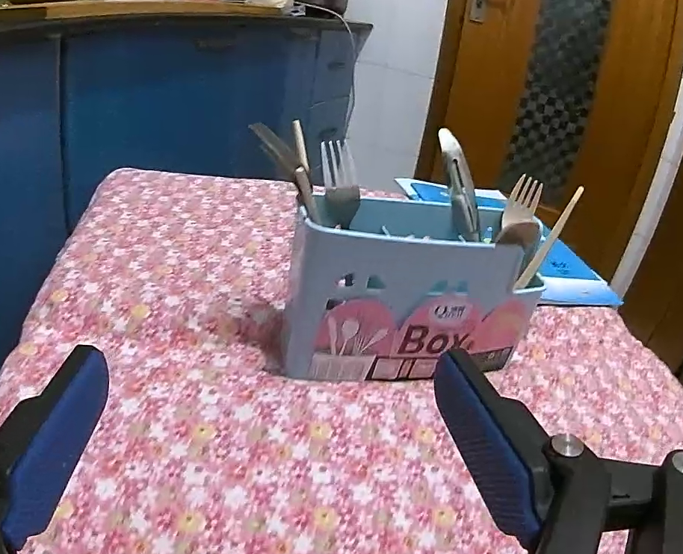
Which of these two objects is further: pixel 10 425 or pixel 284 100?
pixel 284 100

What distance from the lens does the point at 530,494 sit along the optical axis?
0.07 meters

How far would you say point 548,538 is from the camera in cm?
5.7

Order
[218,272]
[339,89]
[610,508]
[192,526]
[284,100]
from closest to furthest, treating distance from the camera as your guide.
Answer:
[610,508] < [192,526] < [218,272] < [284,100] < [339,89]

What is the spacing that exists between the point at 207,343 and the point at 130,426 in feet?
0.30

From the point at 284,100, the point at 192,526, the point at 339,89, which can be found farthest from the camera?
the point at 339,89

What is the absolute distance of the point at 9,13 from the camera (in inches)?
15.89

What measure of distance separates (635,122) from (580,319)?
1.26 meters

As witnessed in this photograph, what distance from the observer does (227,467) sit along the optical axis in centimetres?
23.6

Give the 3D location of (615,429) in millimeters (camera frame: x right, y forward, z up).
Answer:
(220, 305, -125)

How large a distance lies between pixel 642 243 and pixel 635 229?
0.07 meters

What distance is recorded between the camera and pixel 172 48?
65.4 centimetres

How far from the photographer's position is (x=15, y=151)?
17.74 inches

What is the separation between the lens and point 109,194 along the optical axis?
46.4 centimetres

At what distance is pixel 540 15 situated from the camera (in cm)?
119.3

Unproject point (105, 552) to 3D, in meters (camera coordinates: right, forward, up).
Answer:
(-0.107, 0.173, -0.140)

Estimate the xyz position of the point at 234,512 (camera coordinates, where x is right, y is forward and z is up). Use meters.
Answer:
(-0.052, 0.214, -0.125)

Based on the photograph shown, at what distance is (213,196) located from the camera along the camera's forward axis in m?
0.52

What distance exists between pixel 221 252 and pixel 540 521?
0.39 m

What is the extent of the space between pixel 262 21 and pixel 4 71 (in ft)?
2.02

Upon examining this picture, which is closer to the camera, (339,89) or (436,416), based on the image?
(436,416)

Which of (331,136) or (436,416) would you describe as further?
(331,136)

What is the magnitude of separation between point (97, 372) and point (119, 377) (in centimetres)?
19.2
